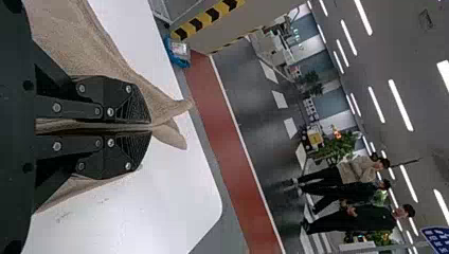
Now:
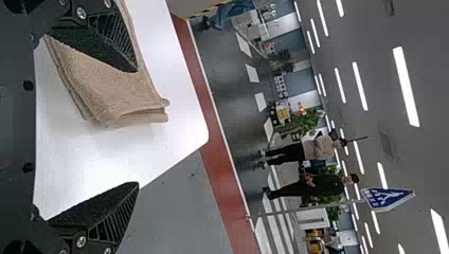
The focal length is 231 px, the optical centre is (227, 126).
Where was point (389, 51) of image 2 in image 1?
[432, 66]
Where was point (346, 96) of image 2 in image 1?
[385, 116]
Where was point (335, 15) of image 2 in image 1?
[362, 33]
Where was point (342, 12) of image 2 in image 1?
[370, 29]
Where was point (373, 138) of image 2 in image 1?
[424, 161]
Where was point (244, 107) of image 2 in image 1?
[273, 135]
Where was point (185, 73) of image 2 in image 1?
[191, 133]
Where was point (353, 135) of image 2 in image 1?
[399, 160]
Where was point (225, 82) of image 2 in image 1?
[251, 111]
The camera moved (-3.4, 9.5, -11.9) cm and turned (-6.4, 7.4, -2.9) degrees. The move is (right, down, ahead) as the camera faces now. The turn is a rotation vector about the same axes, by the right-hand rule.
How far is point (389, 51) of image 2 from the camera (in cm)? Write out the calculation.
Match in image 1: (432, 66)
Lens distortion: small
Without the rotation = (432, 66) rotated by (6.4, -7.4, 2.9) degrees = (392, 54)
Shift in x = 392 - 389 = 3 px, too small to triangulate
Depth ≈ 380.8 cm
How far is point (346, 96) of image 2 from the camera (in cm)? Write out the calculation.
Match in image 1: (385, 116)
Lens distortion: small
Without the rotation = (385, 116) rotated by (6.4, -7.4, 2.9) degrees = (347, 98)
Shift in y = 98 - 96 = 2 px, too small to triangulate
Depth ≈ 770.6 cm
